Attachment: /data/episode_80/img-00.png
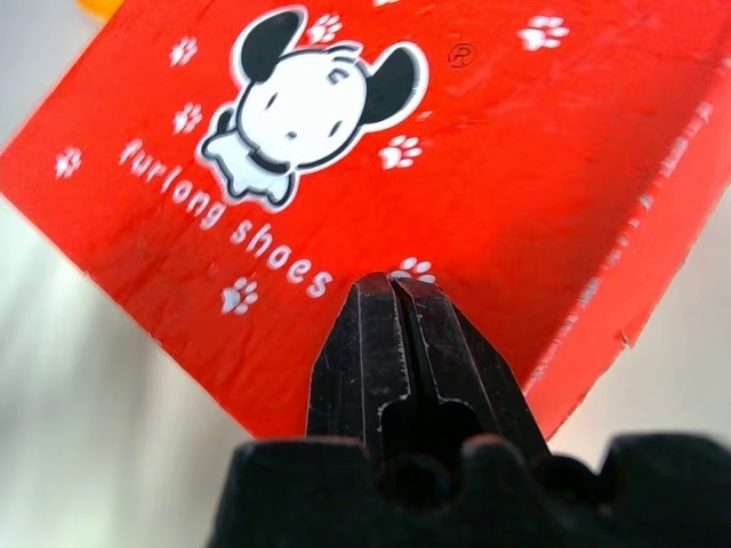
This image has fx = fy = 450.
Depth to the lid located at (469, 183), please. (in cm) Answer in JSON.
{"value_cm": 10.9}
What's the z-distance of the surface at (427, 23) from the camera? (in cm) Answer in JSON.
{"value_cm": 13.1}
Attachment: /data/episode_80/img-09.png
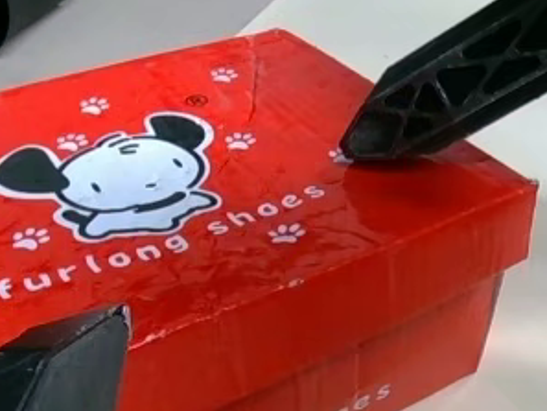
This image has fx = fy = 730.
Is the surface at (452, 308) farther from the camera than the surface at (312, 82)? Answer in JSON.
{"value": false}
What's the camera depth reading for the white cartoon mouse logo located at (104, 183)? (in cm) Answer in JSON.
{"value_cm": 22.0}
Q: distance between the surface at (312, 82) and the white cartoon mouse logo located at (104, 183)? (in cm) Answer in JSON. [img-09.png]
{"value_cm": 9.2}
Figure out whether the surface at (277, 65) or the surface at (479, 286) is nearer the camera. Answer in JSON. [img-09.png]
{"value": "surface at (479, 286)"}
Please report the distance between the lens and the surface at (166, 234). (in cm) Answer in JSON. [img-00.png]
{"value_cm": 13.5}
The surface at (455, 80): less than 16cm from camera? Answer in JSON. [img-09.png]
{"value": false}
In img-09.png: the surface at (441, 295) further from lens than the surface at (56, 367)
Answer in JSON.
{"value": true}
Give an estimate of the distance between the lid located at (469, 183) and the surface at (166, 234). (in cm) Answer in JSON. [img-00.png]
{"value_cm": 8.9}
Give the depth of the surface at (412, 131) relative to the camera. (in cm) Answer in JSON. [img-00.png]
{"value_cm": 11.7}
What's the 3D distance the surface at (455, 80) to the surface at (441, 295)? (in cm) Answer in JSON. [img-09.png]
{"value_cm": 6.0}
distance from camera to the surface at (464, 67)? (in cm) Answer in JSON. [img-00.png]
{"value_cm": 12.0}
